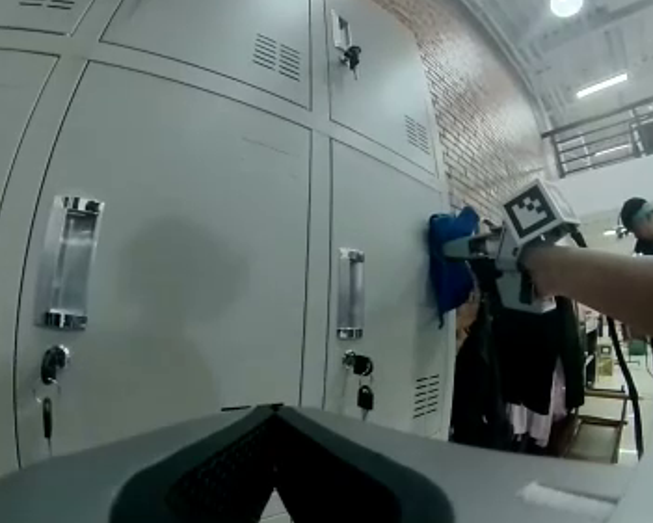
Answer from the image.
Can you see whether the cloth seen at (451, 270) or the spot at (341, 283) is farther from the camera?
=> Farther: the cloth seen at (451, 270)
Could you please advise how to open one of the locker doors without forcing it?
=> Turn its key, then pull gently.
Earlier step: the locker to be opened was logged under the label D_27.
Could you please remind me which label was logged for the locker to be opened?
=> The locker to be opened was logged under the label D_27.
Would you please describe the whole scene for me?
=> A row of light grey lockers with keys in their locks fills the left and centre of the view. To the right, a person's arm reaches in holding a device with a black-and-white square marker, with dark clothes and a blue item hanging behind it. A brick wall and a bright ceiling with lights can be seen above.
Between the cloth seen at (451, 270) and the spot at (343, 341), how far is it?
=> Straight line: 236 mm.
What's the distance from my viewpoint to the spot at (471, 66)?
=> Approximately 2977 mm.
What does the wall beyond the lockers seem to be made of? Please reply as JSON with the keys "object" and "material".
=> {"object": "wall", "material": "brick"}
